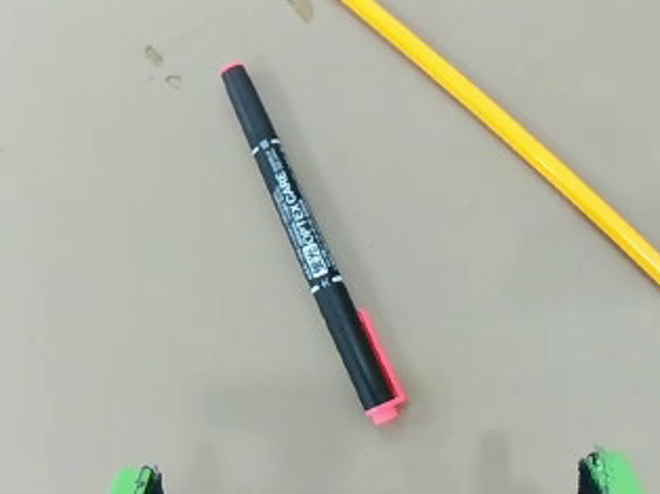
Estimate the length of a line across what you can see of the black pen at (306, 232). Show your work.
Physical size ≈ 13.2 cm
Endpoints: (232, 66), (390, 419)
Size in the image = √((390 - 232)² + (419 - 66)²) = 387 px
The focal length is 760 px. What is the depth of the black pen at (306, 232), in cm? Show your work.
Distance from the camera = focal length × physical size / size in the image = 760 × 13.2 / 387 = 25.9 cm
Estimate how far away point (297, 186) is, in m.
0.252
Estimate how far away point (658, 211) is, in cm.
24.0
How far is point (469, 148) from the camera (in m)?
0.253
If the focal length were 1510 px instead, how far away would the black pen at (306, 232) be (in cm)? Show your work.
Distance from the camera = focal length × physical size / size in the image = 1510 × 13.2 / 387 = 51.5 cm
